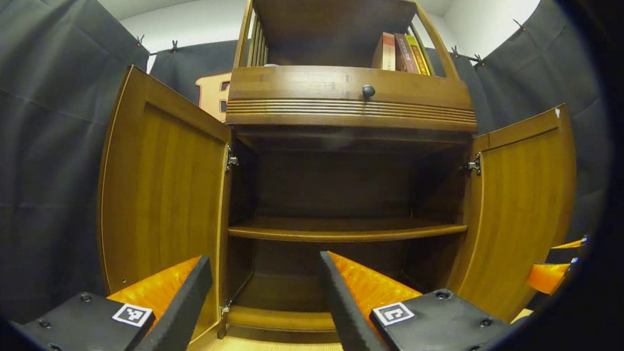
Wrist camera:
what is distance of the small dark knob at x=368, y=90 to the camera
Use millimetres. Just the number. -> 410
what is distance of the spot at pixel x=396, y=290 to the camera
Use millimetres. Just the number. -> 102
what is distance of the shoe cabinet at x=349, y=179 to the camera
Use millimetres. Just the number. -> 762
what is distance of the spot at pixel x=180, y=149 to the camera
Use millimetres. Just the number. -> 254
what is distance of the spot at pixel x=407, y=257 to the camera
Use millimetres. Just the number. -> 766
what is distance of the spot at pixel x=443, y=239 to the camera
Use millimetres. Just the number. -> 547
